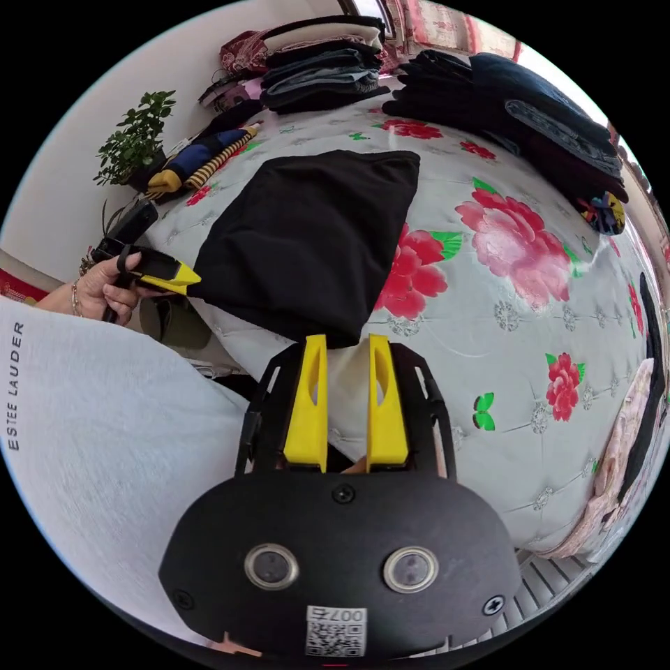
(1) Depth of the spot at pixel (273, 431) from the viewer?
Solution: About 67 millimetres from the camera.
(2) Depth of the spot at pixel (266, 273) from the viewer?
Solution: About 207 millimetres from the camera.
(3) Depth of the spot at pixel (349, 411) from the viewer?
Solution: About 178 millimetres from the camera.
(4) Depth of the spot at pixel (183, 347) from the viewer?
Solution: About 1060 millimetres from the camera.
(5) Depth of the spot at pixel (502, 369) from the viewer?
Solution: About 153 millimetres from the camera.
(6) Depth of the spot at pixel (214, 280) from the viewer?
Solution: About 219 millimetres from the camera.
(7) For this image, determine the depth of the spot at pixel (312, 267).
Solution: 204 millimetres.
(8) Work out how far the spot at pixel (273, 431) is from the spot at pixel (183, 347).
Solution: I get 1387 millimetres.
